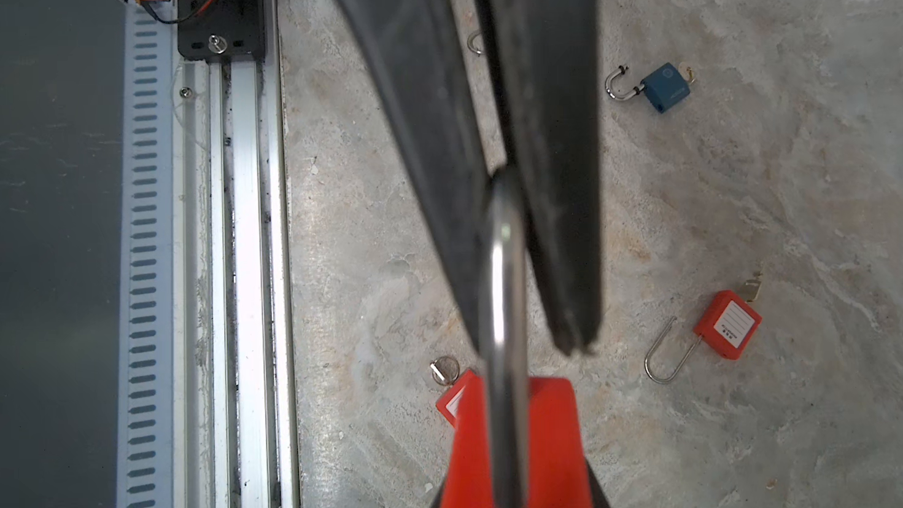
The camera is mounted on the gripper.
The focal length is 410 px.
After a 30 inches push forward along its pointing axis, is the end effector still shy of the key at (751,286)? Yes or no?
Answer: No.
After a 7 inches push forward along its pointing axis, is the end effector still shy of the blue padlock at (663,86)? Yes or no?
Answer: Yes.
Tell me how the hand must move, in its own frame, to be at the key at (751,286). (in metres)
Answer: 0.233 metres right; 0.119 metres down; 0.268 metres forward.
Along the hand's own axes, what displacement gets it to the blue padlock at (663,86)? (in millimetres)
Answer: 160 millimetres right; 36 millimetres up; 371 millimetres forward.
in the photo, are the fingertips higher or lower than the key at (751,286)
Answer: Lower.
